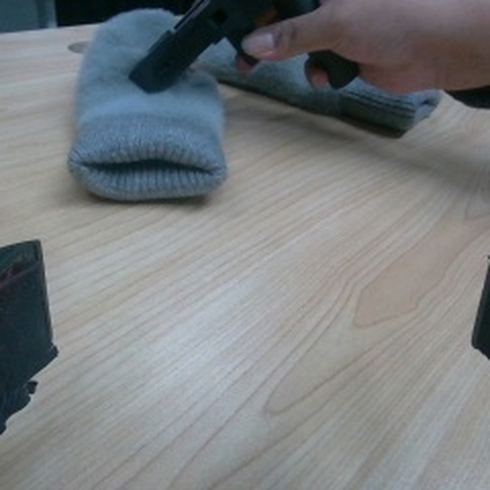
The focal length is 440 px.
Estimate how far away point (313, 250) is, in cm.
22.5
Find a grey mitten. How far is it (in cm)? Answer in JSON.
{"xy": [145, 154], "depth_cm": 22.5}
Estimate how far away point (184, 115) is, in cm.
26.7
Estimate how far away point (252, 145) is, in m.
0.315
